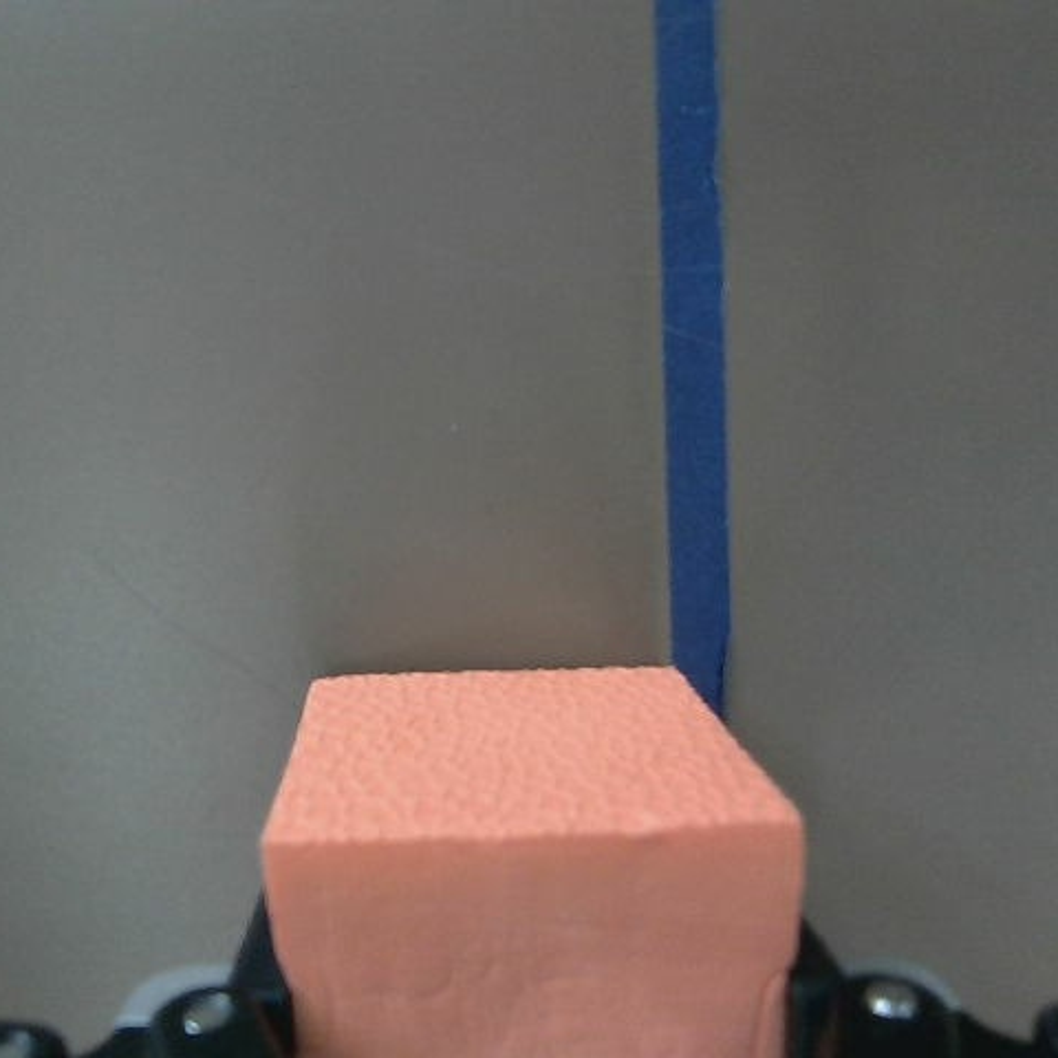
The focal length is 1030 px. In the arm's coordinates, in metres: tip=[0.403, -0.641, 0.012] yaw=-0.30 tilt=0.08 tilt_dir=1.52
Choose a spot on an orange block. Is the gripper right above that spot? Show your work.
Orange block: pixel (523, 847)
Where the gripper would land: (512, 898)
Gap right in the picture ~ 0.000 m
Gap up in the picture ~ 0.024 m
Picture right, in the arm's axes = (cos(yaw), sin(yaw)) = (cos(-0.30), sin(-0.30)) = (0.955, -0.296)
Picture up, in the arm's axes = (-sin(yaw), cos(yaw)) = (0.296, 0.955)
Move = gap right * picture right + gap up * picture up = 0.000 * (0.955, -0.296) + 0.024 * (0.296, 0.955) = (0.007, 0.023) m
Target = tip + move = (0.403, -0.641) + (0.007, 0.023) = (0.410, -0.618) m
Length of the move = sqrt(0.007**2 + 0.023**2) = 0.024 m
Lined up (within 0.02 m)? 0.024 >= 0.02, so no
